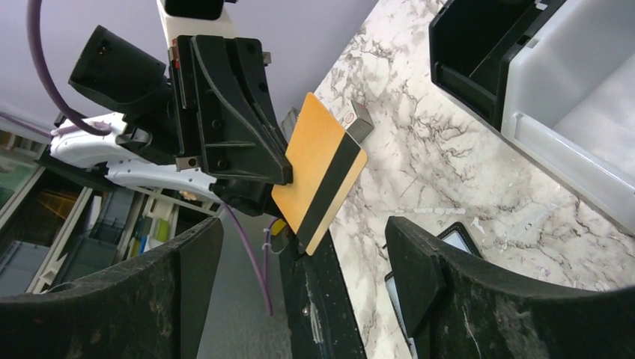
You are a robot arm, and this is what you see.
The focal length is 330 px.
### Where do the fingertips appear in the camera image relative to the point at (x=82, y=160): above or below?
Below

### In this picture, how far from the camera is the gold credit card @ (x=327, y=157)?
Around 17.0 centimetres

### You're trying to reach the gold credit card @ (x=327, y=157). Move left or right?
Right

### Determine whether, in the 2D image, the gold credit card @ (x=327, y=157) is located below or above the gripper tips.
Above

